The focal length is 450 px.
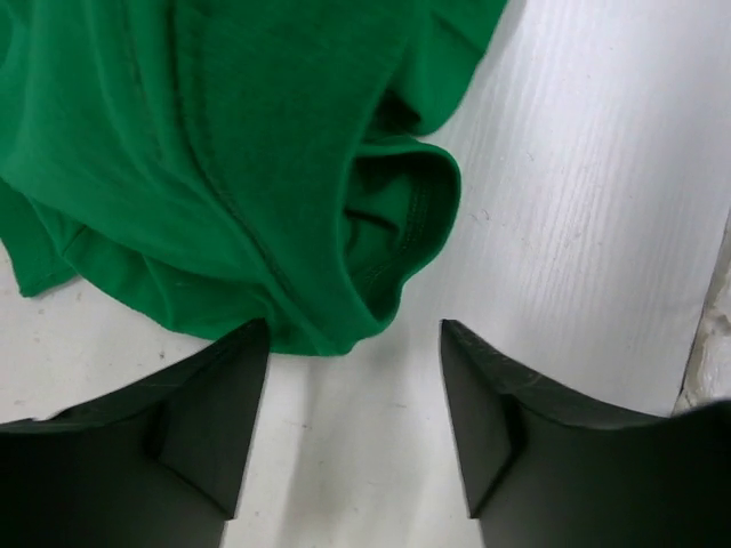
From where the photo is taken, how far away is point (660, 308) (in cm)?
18.2

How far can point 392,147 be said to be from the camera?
16.5cm

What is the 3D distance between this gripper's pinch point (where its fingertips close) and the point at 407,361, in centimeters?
5.0

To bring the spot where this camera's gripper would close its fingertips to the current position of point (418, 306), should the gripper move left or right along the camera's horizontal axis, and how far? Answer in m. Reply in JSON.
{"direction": "right", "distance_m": 0.027}

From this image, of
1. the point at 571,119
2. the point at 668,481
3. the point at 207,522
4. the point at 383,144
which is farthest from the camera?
the point at 571,119

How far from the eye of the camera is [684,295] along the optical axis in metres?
0.181

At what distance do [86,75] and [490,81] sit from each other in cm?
15.1

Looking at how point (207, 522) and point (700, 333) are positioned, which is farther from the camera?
point (700, 333)

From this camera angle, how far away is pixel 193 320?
17.8 cm

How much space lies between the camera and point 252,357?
133mm

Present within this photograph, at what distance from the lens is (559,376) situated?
0.606 feet

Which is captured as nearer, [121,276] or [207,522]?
[207,522]

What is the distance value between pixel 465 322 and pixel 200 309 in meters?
0.109

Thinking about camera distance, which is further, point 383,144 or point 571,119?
point 571,119

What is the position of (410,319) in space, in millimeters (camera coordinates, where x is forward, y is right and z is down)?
(191, 18, 16)

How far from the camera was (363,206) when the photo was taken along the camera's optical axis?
179mm

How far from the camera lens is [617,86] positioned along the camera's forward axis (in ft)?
0.610

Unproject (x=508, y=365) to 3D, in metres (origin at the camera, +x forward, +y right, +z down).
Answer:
(0.099, 0.031, 0.019)

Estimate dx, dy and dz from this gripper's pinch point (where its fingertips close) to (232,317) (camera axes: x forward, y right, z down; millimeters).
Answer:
(32, -49, -1)

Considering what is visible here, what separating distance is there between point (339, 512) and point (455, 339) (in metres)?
0.112

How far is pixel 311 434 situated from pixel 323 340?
0.054 m

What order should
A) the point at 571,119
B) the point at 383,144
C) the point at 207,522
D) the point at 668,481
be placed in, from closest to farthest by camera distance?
the point at 668,481 < the point at 207,522 < the point at 383,144 < the point at 571,119

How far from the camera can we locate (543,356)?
0.185 m

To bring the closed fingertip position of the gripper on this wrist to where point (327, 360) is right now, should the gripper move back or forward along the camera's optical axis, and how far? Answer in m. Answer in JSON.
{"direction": "forward", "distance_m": 0.044}

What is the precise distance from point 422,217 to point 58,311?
0.172 metres

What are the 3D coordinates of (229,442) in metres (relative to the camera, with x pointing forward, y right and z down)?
(0.111, -0.035, 0.041)

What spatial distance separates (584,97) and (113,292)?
0.700 ft
